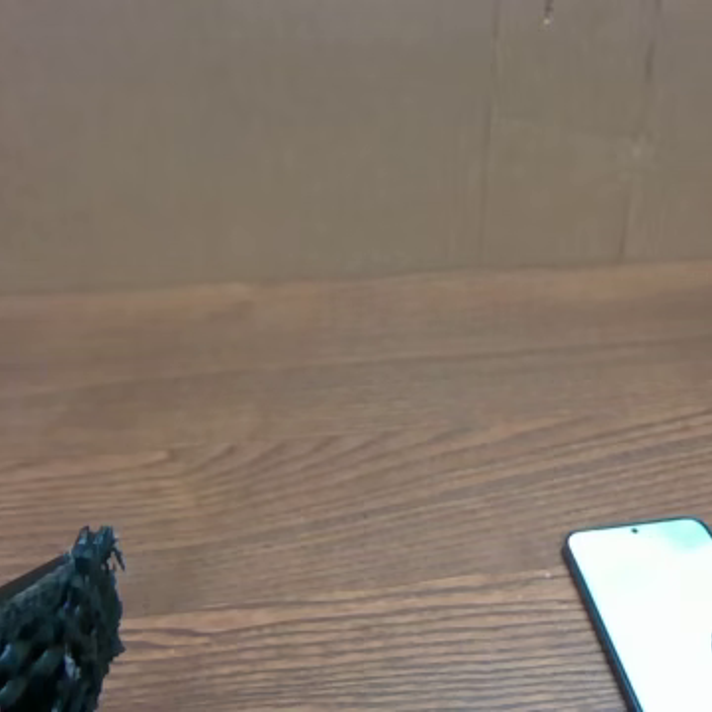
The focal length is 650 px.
L/R of the phone w.r.t. gripper: right
estimated depth of the phone (mm): 307
